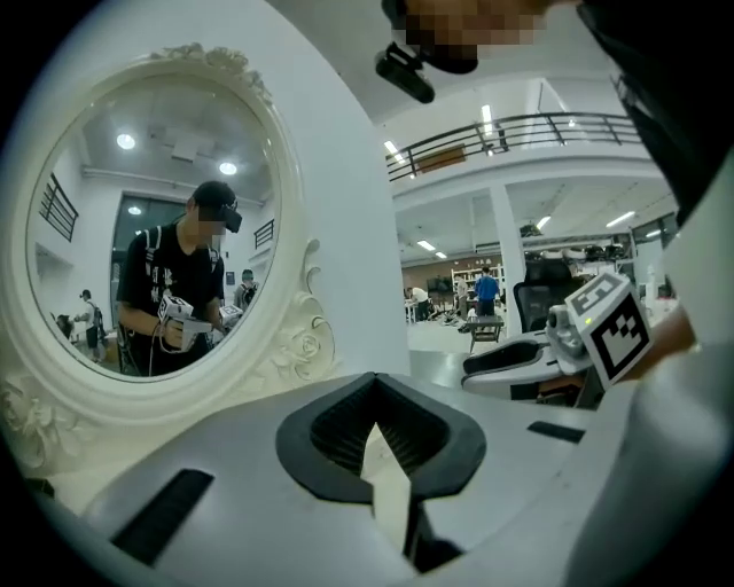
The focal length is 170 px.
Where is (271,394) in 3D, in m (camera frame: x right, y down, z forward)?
(-0.172, 0.179, 0.253)

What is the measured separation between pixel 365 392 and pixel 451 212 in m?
3.60

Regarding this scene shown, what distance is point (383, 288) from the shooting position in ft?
2.23

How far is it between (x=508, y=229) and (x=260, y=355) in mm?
2709

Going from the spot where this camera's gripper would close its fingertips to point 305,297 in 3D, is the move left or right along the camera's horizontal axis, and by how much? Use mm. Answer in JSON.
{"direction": "left", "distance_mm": 132}

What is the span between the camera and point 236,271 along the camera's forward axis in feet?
0.84

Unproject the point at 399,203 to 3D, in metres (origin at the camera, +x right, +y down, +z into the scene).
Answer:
(0.510, -1.517, 2.683)

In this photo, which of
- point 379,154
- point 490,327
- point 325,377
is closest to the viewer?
point 325,377

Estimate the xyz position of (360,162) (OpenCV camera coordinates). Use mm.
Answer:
(-35, -537, 604)

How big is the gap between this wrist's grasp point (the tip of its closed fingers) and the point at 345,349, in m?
0.35

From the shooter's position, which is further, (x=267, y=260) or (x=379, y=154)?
(x=379, y=154)

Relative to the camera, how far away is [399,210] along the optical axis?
2709mm

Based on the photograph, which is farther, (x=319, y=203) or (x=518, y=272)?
(x=518, y=272)

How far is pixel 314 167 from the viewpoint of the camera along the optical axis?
37.7 cm

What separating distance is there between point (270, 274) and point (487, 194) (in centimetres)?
305.2

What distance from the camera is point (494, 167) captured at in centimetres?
178.8

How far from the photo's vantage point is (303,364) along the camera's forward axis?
0.31 meters

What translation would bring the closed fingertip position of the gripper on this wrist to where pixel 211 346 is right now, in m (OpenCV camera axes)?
(-0.238, 0.025, 0.084)

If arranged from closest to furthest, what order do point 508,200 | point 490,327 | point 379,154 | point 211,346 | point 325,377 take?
point 211,346, point 325,377, point 379,154, point 508,200, point 490,327

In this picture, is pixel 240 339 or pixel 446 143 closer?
pixel 240 339

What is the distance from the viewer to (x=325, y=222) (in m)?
0.40

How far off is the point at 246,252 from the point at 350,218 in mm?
327

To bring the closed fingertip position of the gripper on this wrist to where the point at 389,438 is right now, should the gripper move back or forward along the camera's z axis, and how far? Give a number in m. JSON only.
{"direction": "back", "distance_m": 0.028}

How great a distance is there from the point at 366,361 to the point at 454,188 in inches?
107.70

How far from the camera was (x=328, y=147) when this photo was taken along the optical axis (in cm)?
42.8

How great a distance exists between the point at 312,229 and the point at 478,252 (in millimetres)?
5695

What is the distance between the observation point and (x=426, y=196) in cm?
242.6
